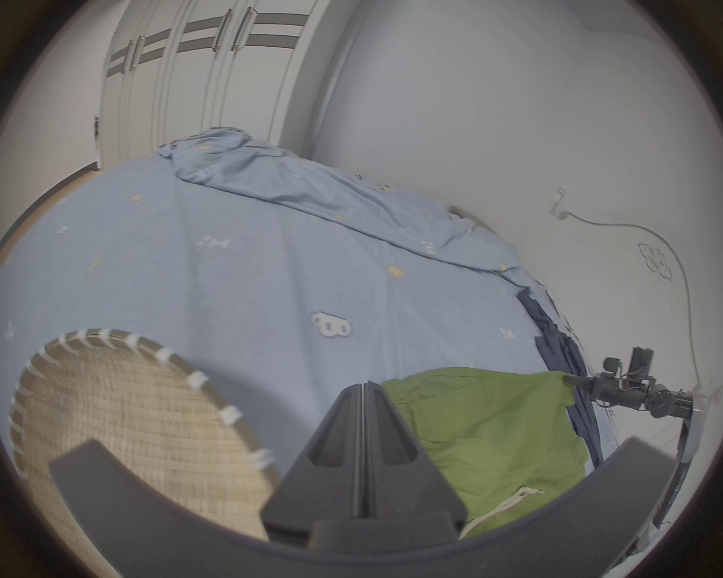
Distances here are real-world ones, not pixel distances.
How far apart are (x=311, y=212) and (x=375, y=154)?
108.9 centimetres

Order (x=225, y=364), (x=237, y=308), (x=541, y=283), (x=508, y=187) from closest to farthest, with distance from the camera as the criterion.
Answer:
(x=225, y=364) → (x=237, y=308) → (x=541, y=283) → (x=508, y=187)

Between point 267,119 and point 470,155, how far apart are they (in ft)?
4.315

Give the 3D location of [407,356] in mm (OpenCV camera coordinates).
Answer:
(59, 88, 243)

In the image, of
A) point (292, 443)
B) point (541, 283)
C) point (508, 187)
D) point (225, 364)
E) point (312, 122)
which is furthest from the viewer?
point (508, 187)

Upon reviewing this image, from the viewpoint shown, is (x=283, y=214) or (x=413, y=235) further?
(x=413, y=235)

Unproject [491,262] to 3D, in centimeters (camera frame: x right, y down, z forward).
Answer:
(45.0, -9.3, 59.7)

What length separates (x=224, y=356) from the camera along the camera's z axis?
15.8 cm

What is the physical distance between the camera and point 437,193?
53.13 inches

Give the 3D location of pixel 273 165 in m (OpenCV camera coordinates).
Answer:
(-0.241, -0.338, 0.451)

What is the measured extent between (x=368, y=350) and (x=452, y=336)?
0.162 meters

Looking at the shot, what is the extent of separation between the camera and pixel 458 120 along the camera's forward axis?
96.7 centimetres

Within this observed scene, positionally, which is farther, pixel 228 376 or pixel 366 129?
pixel 366 129

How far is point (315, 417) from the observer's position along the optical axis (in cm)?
15.4

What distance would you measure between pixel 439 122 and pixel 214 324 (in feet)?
5.126

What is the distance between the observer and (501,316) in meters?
0.427

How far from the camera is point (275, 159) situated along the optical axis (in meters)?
0.482

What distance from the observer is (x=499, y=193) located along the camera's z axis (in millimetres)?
1306

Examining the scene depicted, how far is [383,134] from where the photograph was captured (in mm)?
1079

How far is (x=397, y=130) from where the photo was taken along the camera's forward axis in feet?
3.465

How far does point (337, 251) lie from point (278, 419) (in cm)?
27.9

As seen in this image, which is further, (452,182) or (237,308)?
(452,182)

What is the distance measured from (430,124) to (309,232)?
1.302 meters
